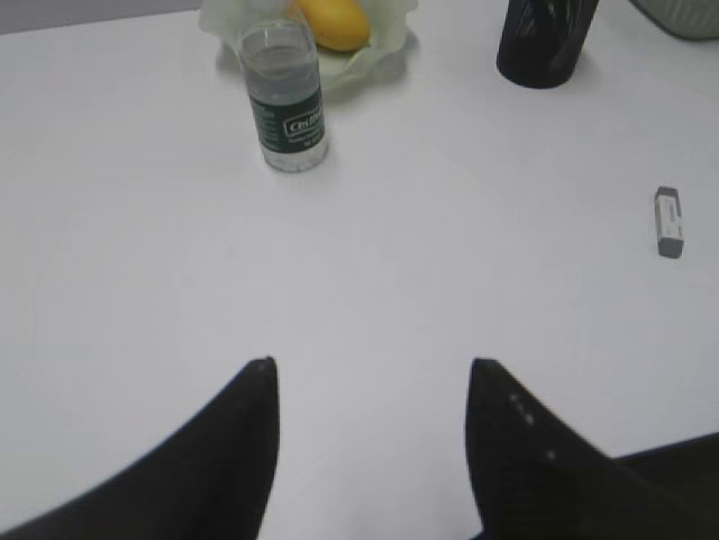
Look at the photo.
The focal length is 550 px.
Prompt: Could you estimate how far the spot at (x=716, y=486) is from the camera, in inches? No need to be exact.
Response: 13

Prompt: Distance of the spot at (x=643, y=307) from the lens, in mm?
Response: 402

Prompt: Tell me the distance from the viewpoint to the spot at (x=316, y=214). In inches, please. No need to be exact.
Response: 18

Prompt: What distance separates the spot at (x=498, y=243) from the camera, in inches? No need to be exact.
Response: 17

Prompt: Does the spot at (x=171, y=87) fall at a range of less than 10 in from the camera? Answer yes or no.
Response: No

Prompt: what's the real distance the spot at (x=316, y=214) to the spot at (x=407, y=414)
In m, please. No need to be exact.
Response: 0.18

